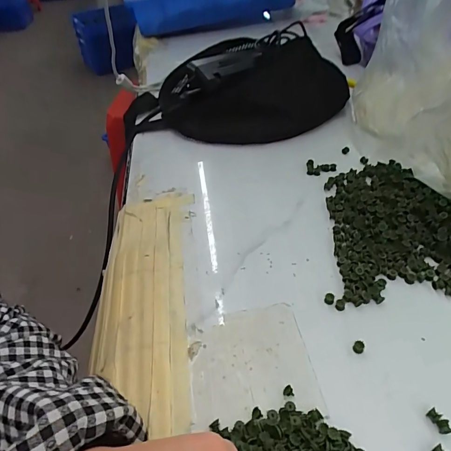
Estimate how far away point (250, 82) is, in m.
0.467
